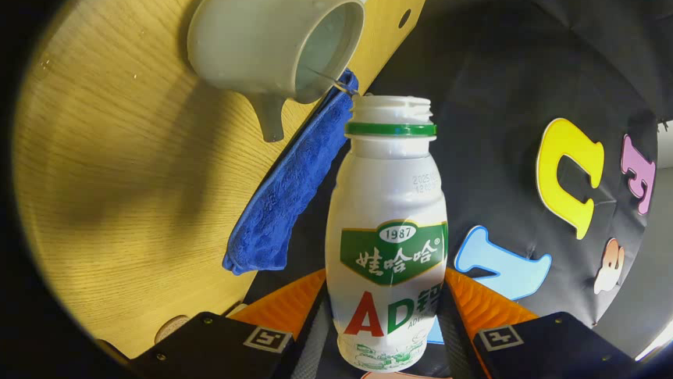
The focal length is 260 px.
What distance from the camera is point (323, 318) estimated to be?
109 mm

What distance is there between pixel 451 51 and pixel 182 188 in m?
0.63

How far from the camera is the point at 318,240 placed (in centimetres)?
51.5

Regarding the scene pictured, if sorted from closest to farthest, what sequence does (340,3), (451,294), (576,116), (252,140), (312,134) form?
(340,3) → (451,294) → (252,140) → (312,134) → (576,116)

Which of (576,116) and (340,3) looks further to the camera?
(576,116)

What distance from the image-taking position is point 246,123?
8.40 inches

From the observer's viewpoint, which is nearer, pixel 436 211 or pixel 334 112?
pixel 436 211

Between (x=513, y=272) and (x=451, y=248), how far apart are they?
0.627 feet

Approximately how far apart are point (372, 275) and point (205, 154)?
6.38 inches

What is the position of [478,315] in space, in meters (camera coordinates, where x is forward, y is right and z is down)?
(0.080, 0.055, 0.063)

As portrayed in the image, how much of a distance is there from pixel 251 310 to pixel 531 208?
600 millimetres

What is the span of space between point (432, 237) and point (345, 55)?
116mm

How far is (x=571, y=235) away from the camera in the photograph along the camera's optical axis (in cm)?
44.1

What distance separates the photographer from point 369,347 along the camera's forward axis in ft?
0.37

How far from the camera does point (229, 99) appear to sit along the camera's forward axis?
16.9 cm

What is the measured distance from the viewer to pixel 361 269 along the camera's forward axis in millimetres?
95

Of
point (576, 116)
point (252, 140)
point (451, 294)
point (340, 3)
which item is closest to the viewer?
point (340, 3)

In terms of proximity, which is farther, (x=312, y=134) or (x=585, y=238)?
(x=585, y=238)

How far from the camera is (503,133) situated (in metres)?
0.47

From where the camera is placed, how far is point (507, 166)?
0.46 m

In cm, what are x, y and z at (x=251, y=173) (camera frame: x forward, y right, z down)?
(27.3, -9.8, -1.8)

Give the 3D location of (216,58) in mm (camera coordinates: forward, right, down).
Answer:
(91, -59, -64)

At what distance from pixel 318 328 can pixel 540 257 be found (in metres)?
0.63
